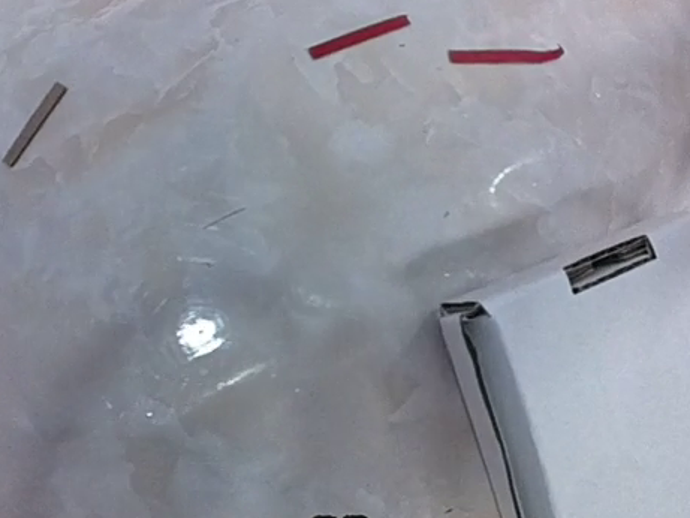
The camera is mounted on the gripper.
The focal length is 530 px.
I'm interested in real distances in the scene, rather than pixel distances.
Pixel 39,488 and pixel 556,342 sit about 142 millimeters from each other.
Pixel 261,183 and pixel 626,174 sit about 119 millimeters from each other.
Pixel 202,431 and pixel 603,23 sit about 197 millimeters from each other.
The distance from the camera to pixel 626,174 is 160 millimeters.
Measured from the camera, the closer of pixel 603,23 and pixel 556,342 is pixel 556,342.
